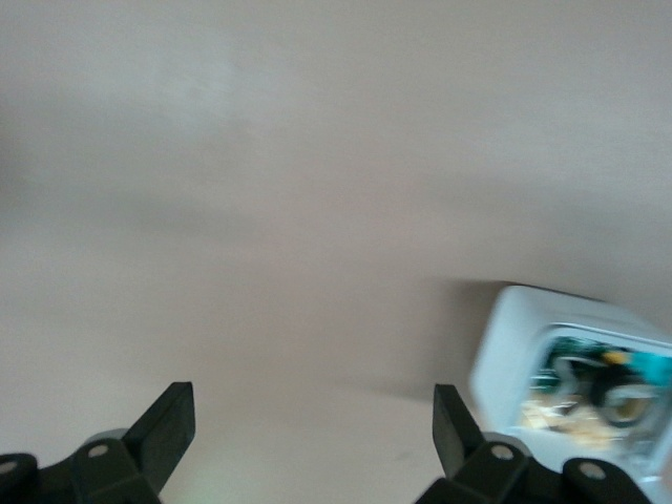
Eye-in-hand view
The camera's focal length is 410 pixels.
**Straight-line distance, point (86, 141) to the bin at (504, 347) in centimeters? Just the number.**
49.6

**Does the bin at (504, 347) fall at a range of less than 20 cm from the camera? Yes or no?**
No

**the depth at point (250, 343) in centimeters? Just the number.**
50.1

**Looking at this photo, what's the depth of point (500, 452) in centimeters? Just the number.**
10.4

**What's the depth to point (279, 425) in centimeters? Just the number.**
53.1

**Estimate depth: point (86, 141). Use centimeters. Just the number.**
44.7

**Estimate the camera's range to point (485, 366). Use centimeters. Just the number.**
44.1

